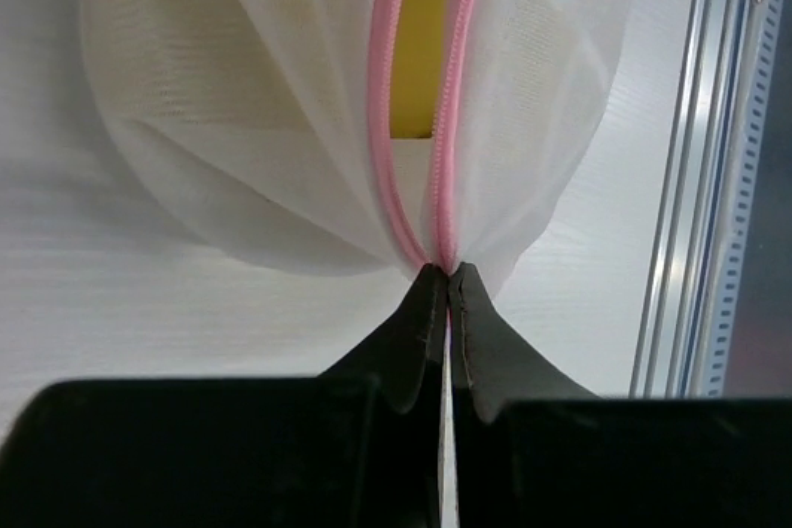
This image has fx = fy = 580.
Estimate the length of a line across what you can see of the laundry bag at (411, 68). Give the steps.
Real size ~ 15.7 cm
Opposite edges: (87, 68), (615, 68)
Size in pixels = 615 - 87 = 528 px
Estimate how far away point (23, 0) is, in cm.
16.9
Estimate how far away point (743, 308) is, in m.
0.493
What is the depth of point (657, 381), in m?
0.419
